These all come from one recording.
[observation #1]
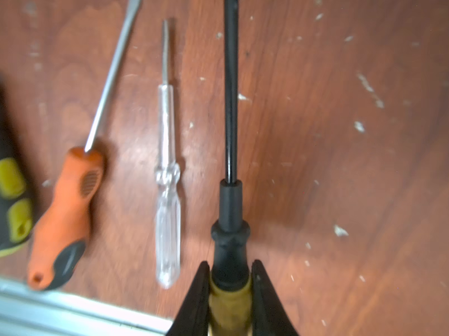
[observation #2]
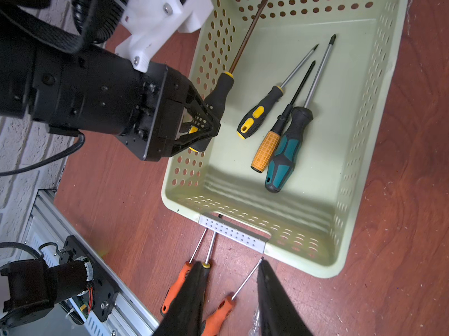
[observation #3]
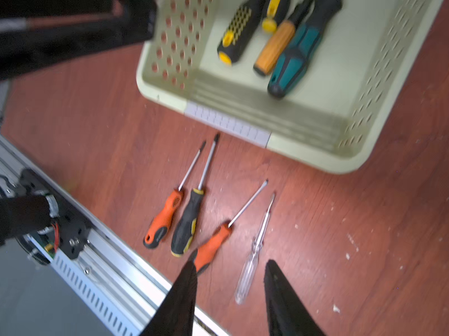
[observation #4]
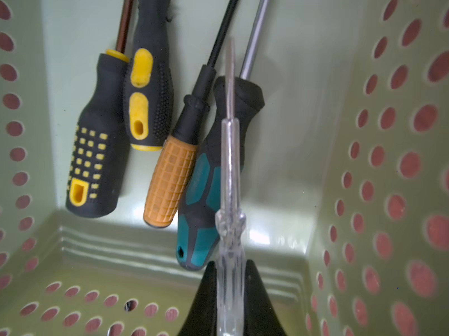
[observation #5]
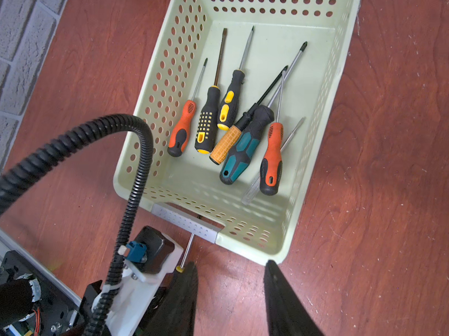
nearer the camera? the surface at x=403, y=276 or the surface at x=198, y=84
surface at x=403, y=276
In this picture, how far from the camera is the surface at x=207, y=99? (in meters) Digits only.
0.278
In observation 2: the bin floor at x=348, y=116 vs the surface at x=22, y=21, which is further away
bin floor at x=348, y=116
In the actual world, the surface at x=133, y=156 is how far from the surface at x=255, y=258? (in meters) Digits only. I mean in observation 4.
0.110
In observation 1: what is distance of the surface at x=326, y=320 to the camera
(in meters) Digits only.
0.131
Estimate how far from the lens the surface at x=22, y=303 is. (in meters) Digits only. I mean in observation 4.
0.131
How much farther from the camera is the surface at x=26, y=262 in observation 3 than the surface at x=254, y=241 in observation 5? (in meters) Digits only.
0.195
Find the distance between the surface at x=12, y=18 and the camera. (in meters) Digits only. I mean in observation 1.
0.085
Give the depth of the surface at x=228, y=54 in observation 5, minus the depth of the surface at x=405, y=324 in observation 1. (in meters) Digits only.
0.161
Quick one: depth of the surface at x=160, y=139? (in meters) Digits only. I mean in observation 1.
0.097
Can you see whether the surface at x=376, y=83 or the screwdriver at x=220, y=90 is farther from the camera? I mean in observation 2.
screwdriver at x=220, y=90
